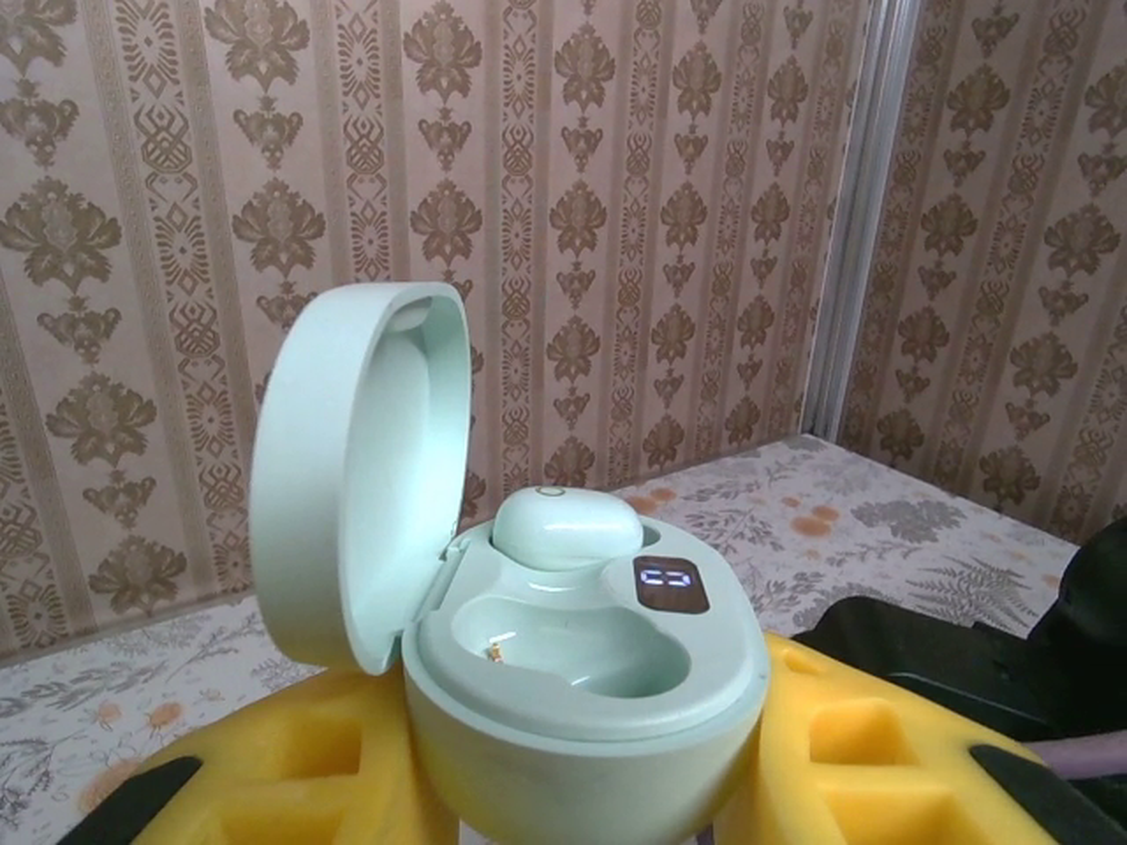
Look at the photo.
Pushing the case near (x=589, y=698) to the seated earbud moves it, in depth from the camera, farther
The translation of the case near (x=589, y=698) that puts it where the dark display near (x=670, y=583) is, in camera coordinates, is 1.1 cm to the right, 0.5 cm up and 2.4 cm forward.
